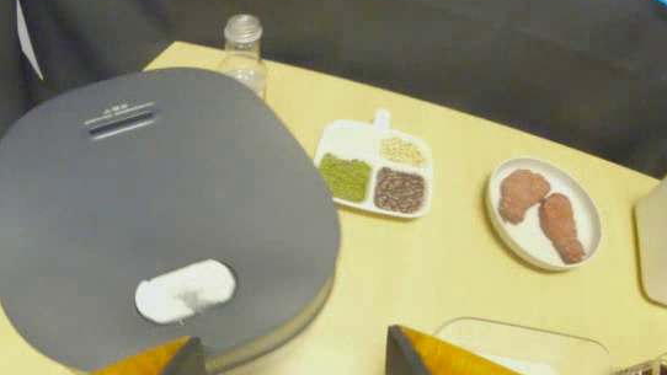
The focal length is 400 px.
| the spot at pixel (396, 253) depth | 48.6 centimetres |
| depth of the rice cooker seen at (147, 197) | 24.8 centimetres |
| nearer of the spot at pixel (134, 373) and the spot at pixel (309, 92) | the spot at pixel (134, 373) |
| sensor-to-spot at pixel (39, 306) distance | 18.2 centimetres |
| depth reading for the spot at pixel (368, 305) | 43.3 centimetres |
| camera-to-spot at pixel (478, 44) distance | 62.9 centimetres |
| lens-to-spot at pixel (455, 31) distance | 61.5 centimetres |
